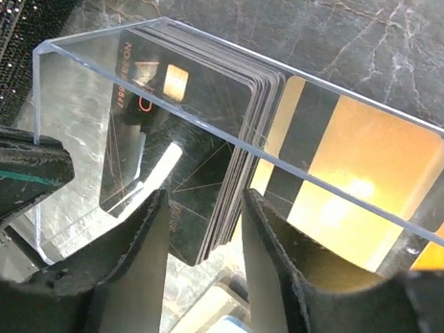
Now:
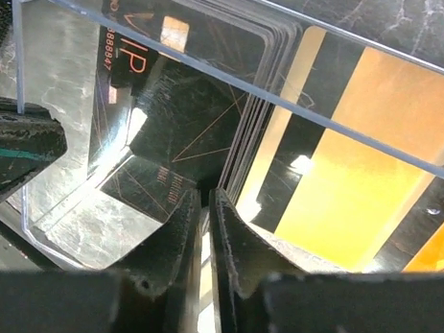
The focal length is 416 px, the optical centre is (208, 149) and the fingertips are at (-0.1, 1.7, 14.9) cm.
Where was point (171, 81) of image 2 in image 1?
[173, 121]
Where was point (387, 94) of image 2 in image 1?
[362, 139]
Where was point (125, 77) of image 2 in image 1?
[135, 115]
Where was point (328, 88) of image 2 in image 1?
[308, 132]
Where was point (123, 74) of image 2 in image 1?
[134, 112]
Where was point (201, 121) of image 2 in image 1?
[199, 157]
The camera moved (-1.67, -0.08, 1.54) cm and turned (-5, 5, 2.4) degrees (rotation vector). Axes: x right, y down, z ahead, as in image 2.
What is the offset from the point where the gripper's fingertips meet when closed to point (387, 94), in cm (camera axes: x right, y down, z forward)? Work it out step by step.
Same point in image 1: (362, 139)
Lens distortion: small
Corrected for the turn = (362, 139) rotated by (5, -5, -2.4) degrees = (321, 98)
Parallax in x = 321 − 387 = -66 px
Pixels from centre = 321 − 208 = 113 px
Depth = (focal length × move right − pixels from centre × move ahead) / parallax = (416 × (-1.67) − 113 × 1.54) / (-66) = (-694.72 − 174.02) / (-66) = -868.74 / (-66) = 13.2 cm
Right of the camera = (x − centre x) × depth / focal length = (387 − 208) × 13.2 / 416 = 5.7 cm
Down from the camera = (y − centre y) × depth / focal length = (94 − 149) × 13.2 / 416 = -1.7 cm
Offset = (right, down, depth) − fingertips = (5.7, -1.7, 13.2) − (-0.1, 1.7, 14.9) = (5.8, -3.4, -1.7) cm
Between the fingers? no
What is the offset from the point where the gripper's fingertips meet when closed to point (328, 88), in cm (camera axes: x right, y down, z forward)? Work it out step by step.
Same point in image 1: (308, 132)
Lens distortion: small
Corrected for the turn = (308, 132) rotated by (5, -5, -2.4) degrees = (269, 93)
Parallax in x = 269 − 328 = -59 px
Pixels from centre = 269 − 208 = 61 px
Depth = (focal length × move right − pixels from centre × move ahead) / parallax = (416 × (-1.67) − 61 × 1.54) / (-59) = (-694.72 − 93.94) / (-59) = -788.66 / (-59) = 13.4 cm
Right of the camera = (x − centre x) × depth / focal length = (328 − 208) × 13.4 / 416 = 3.9 cm
Down from the camera = (y − centre y) × depth / focal length = (88 − 149) × 13.4 / 416 = -2.0 cm
Offset = (right, down, depth) − fingertips = (3.9, -2.0, 13.4) − (-0.1, 1.7, 14.9) = (4.0, -3.7, -1.5) cm
Between the fingers? no
